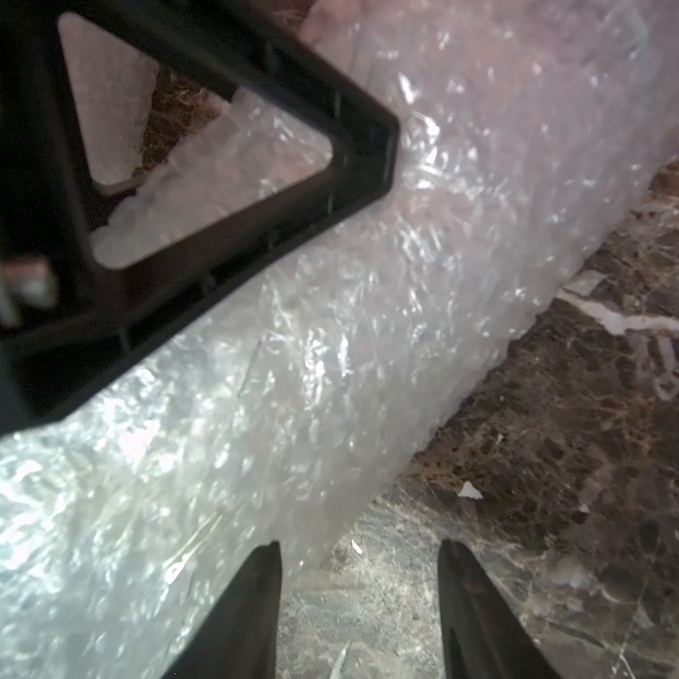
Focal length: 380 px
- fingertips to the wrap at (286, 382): Left by 0.6 inches, up by 1.8 inches, forward by 0.3 inches
